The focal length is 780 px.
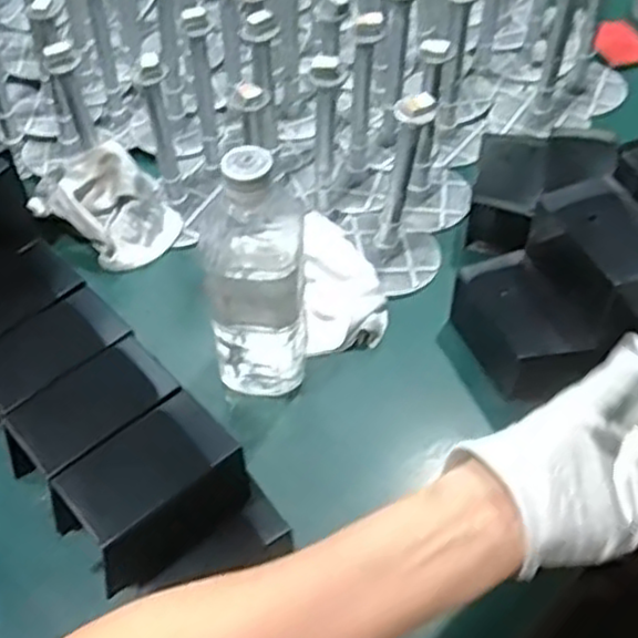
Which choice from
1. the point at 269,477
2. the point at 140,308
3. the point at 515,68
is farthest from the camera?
the point at 515,68

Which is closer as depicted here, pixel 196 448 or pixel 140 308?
pixel 196 448

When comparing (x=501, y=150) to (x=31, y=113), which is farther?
(x=31, y=113)

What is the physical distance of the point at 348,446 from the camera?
1.839 feet

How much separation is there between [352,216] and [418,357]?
0.162m

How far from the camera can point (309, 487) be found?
537 mm

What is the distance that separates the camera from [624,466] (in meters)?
0.439

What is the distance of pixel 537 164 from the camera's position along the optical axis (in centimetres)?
69.2

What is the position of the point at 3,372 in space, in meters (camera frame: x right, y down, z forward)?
(-0.193, 0.033, 0.466)

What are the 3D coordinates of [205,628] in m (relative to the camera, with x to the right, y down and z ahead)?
(-0.052, 0.141, 0.346)

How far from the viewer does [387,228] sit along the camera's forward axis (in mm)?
661

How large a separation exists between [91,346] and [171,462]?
10.3 cm

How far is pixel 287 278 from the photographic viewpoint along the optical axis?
1.642ft

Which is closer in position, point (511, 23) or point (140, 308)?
point (140, 308)

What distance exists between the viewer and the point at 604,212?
22.01 inches

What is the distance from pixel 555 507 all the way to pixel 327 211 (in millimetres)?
400

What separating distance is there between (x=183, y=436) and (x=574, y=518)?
20.9 centimetres

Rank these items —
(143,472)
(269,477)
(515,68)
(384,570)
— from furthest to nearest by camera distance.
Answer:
1. (515,68)
2. (269,477)
3. (143,472)
4. (384,570)

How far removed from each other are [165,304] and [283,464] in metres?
0.195

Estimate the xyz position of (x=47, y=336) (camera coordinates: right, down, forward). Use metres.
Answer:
(-0.172, 0.011, 0.483)

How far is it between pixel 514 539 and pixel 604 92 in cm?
60.4

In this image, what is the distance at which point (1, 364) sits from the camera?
470 mm

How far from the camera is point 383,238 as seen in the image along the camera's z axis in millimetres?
668
